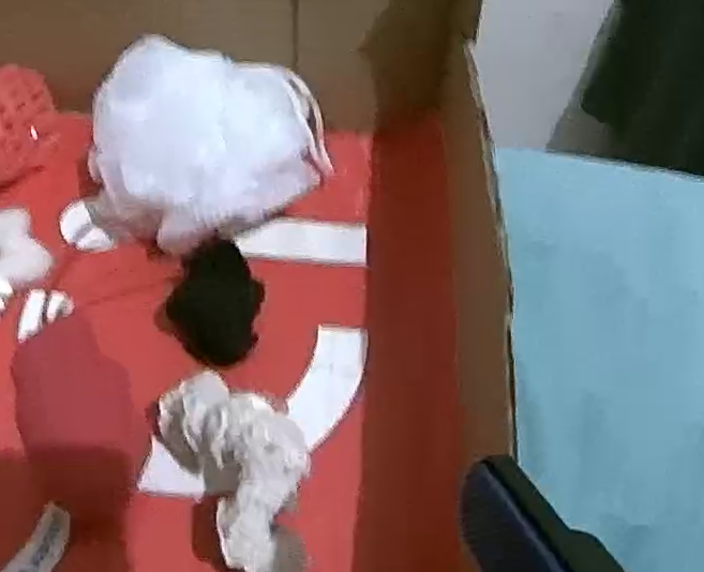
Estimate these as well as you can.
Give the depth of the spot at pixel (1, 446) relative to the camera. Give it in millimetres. About 206 millimetres from the camera.
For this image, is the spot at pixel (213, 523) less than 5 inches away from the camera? Nope.
